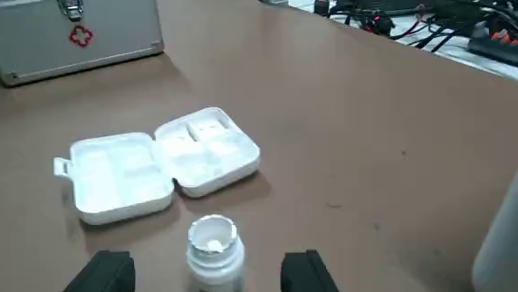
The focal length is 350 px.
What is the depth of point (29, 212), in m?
0.292
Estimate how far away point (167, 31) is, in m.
0.702
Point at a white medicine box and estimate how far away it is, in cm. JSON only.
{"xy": [165, 166], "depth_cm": 31.0}
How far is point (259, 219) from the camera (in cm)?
26.9
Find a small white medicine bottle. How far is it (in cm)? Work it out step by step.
Pixel: (213, 265)
Edges: (187, 264), (244, 264)
Apparent size = 244 - 187 = 57 px
Real size ≈ 3.1 cm
Depth = focal length × real size / apparent size = 350 × 3.1 / 57 = 19.0 cm
